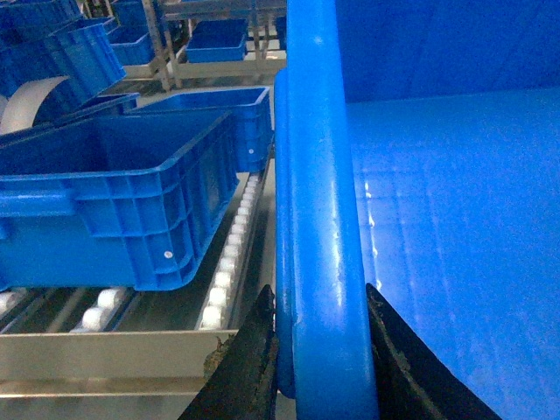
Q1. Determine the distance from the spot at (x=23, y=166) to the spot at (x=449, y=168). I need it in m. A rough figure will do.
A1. 0.65

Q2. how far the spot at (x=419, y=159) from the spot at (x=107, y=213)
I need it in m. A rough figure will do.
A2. 0.34

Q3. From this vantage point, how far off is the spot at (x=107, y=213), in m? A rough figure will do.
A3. 0.40

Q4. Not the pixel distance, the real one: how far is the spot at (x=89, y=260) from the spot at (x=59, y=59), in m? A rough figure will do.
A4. 0.74

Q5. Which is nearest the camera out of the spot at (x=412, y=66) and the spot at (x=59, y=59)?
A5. spot at (x=412, y=66)

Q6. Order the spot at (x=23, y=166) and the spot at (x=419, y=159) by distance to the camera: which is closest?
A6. spot at (x=419, y=159)

